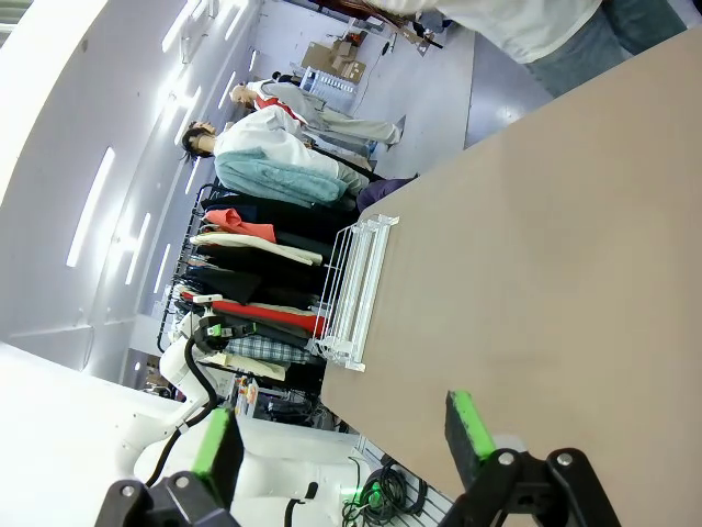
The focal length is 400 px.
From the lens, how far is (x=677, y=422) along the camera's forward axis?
241 millimetres

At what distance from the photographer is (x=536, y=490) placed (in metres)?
0.095

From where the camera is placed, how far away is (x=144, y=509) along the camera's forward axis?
0.279 feet

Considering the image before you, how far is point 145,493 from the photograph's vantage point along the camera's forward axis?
3.46 inches
